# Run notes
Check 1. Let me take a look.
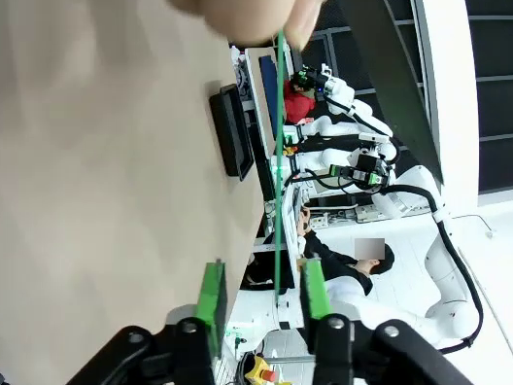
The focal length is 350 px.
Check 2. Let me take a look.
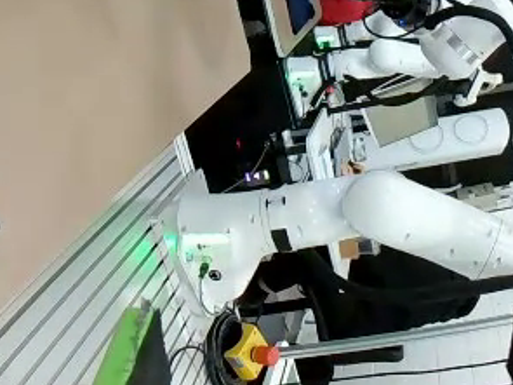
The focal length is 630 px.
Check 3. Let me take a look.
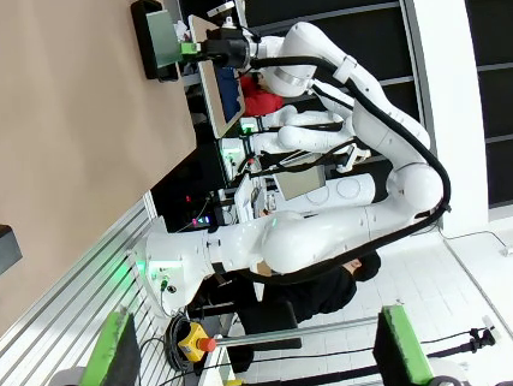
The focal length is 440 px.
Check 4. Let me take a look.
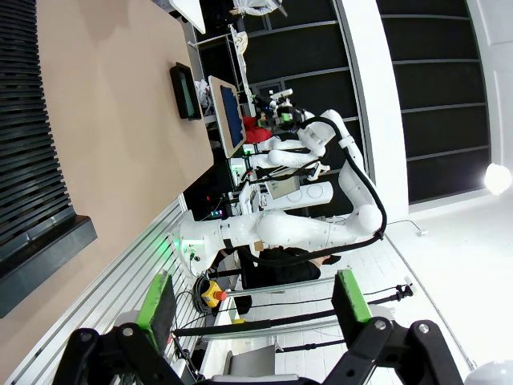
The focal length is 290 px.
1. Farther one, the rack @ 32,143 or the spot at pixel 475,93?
spot at pixel 475,93
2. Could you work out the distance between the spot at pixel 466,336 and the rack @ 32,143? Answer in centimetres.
338
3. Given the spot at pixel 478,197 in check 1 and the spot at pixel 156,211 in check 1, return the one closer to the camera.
spot at pixel 156,211 in check 1
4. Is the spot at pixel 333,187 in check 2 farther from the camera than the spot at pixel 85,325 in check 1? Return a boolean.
true
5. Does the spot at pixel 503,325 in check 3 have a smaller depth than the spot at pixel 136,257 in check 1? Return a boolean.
false
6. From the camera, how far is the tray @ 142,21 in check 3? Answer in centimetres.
82
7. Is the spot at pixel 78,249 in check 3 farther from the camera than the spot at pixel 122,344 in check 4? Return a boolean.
true
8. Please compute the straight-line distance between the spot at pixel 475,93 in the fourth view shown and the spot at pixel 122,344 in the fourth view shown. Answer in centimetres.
620
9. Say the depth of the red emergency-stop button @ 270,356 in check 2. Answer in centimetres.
113
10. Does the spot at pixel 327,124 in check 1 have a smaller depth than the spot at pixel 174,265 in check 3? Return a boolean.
false
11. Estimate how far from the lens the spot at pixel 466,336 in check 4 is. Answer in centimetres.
214
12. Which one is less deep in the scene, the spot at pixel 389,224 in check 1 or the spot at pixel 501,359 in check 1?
spot at pixel 501,359 in check 1
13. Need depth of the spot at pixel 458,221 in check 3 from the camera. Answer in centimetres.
480
